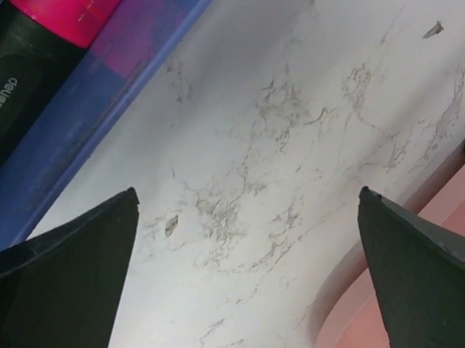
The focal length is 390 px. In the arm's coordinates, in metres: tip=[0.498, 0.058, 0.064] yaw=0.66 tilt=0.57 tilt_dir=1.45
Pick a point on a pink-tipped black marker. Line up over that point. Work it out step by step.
Pink-tipped black marker: at (7, 95)
Where the gripper would land: (204, 146)
Offset right in the image ≈ -0.072 m
Offset up in the image ≈ 0.043 m
Image right, in the arm's axes = (cos(yaw), sin(yaw)) = (cos(0.66), sin(0.66)) = (0.790, 0.613)
Image up, in the arm's axes = (-sin(yaw), cos(yaw)) = (-0.613, 0.790)
Move = offset right * image right + offset up * image up = -0.072 * (0.790, 0.613) + 0.043 * (-0.613, 0.790) = (-0.083, -0.010) m
New position = tip + move = (0.498, 0.058) + (-0.083, -0.010) = (0.415, 0.048) m
Distance to move = sqrt((-0.083)^2 + (-0.010)^2) = 0.084 m
Lined up before the move (within 0.02 m)? 0.084 >= 0.02, so no
